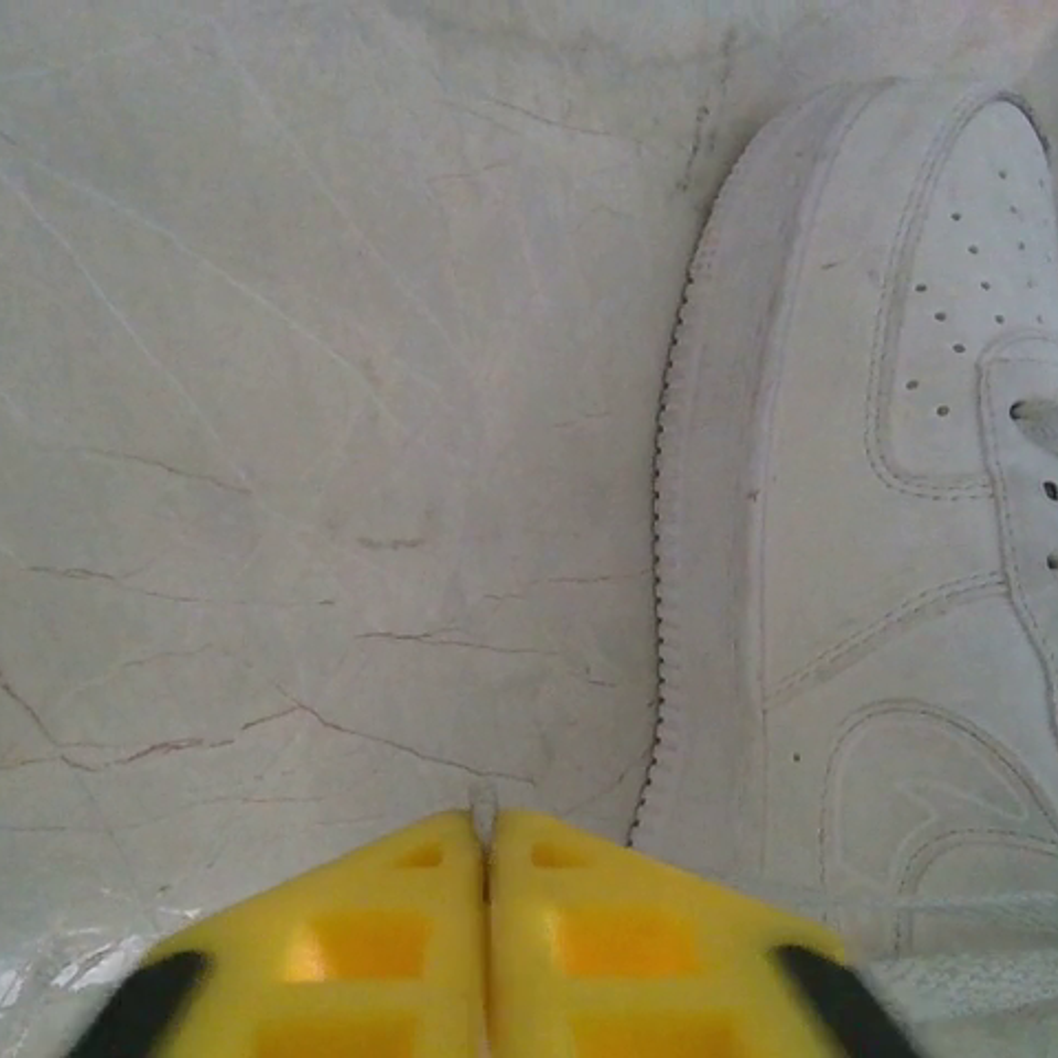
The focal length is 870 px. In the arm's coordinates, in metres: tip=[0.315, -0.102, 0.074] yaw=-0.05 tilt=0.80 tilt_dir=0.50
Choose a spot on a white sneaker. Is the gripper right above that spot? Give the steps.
White sneaker: at (920, 728)
Going straight down, the gripper lands at: (244, 737)
Error right in the picture ≈ 0.100 m
Error up in the picture ≈ -0.005 m
Picture right, in the arm's axes = (cos(yaw), sin(yaw)) = (cos(-0.05), sin(-0.05)) = (0.999, -0.050)
Picture up, in the arm's axes = (-sin(yaw), cos(yaw)) = (0.050, 0.999)
Move = error right × picture right + error up × picture up = 0.100 × (0.999, -0.050) + (-0.005) × (0.050, 0.999) = (0.100, -0.010) m
New position = tip + move = (0.315, -0.102) + (0.100, -0.010) = (0.415, -0.112) m
Distance to move = √(0.100² + (-0.010)²) = 0.100 m
Lined up (within 0.02 m)? 0.100 ≥ 0.02, so no
